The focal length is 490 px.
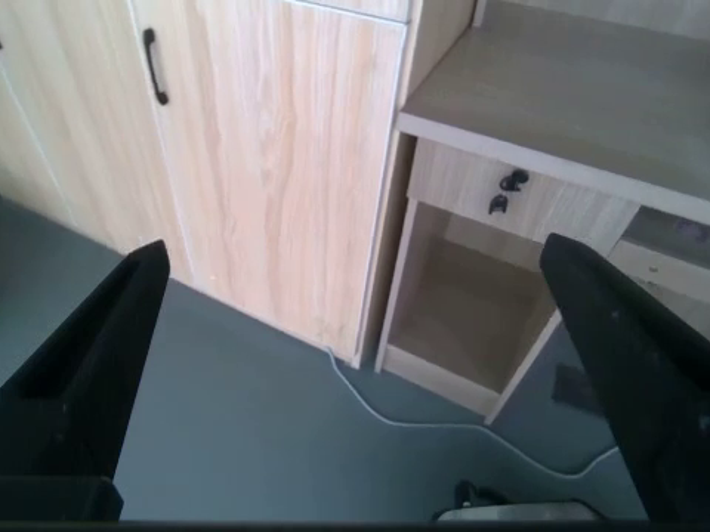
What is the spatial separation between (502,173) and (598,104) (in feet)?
0.526

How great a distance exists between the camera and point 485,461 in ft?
3.078

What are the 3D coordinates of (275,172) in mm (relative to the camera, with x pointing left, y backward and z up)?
(122, -730, 140)

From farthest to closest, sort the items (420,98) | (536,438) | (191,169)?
1. (536,438)
2. (191,169)
3. (420,98)

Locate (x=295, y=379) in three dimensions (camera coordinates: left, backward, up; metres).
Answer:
(0.127, -0.993, -0.233)

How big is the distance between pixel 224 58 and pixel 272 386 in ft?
2.035

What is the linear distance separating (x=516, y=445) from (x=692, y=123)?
2.031 feet

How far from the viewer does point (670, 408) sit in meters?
0.090

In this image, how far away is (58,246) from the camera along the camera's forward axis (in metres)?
1.113

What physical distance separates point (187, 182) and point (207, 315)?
349mm

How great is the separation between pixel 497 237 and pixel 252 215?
1.770 feet

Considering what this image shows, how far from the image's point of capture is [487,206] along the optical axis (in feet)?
2.112

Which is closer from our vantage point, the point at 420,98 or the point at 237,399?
the point at 420,98

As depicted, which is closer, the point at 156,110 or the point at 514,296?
the point at 156,110

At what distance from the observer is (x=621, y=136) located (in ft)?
1.968

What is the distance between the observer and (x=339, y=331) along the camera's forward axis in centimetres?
93.1

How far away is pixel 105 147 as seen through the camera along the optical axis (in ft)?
2.788

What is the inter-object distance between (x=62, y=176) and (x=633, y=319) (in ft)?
3.649

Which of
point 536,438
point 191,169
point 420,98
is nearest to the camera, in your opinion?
point 420,98

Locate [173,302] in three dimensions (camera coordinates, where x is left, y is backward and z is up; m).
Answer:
(0.413, -1.071, -0.083)

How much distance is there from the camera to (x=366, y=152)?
2.127 feet

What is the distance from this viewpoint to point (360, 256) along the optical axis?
77.6 cm
